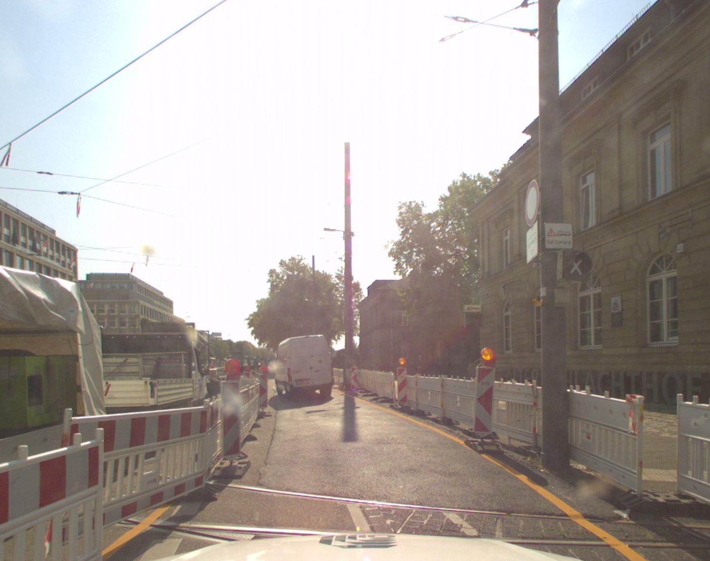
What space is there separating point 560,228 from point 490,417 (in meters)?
3.00

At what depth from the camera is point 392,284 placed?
5630 centimetres

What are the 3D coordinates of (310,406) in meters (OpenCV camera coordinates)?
(-1.55, 4.33, 15.71)

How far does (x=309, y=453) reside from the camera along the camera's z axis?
7032mm

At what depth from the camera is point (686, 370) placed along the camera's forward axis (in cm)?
1260

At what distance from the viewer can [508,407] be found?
7763 millimetres

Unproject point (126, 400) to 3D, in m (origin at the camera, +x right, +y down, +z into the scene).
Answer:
(-3.52, 1.82, 6.91)

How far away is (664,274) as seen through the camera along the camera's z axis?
554 inches

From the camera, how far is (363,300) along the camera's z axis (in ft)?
208

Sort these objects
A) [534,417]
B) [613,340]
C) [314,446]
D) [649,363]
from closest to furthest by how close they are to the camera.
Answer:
[534,417] → [314,446] → [649,363] → [613,340]

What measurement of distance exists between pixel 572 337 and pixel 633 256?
4.07 metres

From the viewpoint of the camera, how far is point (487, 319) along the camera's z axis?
26.5 metres

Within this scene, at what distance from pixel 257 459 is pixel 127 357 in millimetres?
4307

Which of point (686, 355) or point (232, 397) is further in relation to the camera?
point (686, 355)

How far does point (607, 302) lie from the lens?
52.3ft

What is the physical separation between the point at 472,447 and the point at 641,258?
35.6 feet

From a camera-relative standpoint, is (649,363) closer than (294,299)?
Yes

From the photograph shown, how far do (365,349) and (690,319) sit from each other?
172 feet

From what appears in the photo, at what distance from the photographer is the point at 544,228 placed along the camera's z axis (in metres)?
6.14

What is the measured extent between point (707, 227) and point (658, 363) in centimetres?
391

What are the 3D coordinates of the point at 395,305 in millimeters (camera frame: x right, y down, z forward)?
(4869, 2967, 54984)

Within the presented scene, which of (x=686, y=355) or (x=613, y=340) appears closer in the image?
(x=686, y=355)

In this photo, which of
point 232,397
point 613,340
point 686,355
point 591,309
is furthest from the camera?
point 591,309
